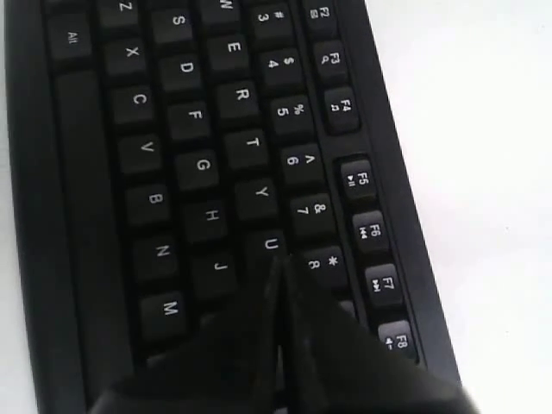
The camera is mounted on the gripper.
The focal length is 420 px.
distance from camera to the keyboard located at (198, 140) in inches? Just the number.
6.2

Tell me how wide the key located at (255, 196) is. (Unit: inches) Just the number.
0.6

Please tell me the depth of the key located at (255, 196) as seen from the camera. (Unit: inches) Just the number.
6.0

